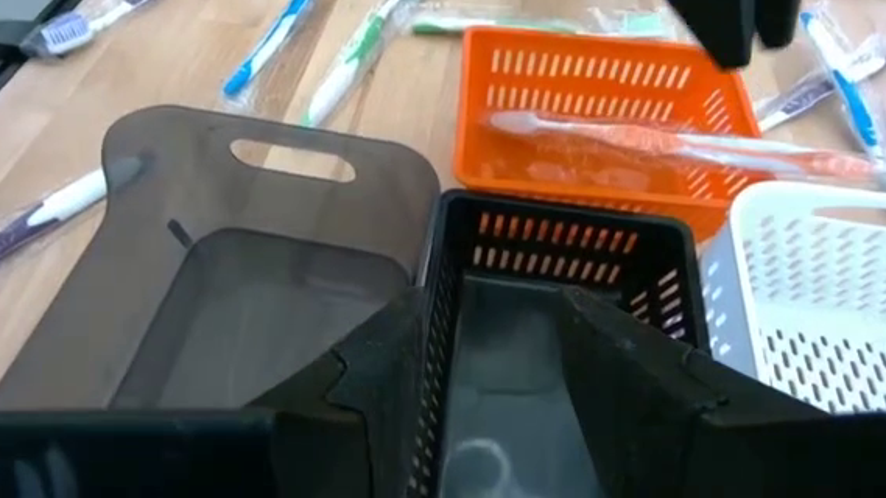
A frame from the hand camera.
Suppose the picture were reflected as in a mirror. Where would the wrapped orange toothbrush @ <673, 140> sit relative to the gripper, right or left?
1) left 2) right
1
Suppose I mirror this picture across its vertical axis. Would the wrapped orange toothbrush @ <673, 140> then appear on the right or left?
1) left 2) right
1
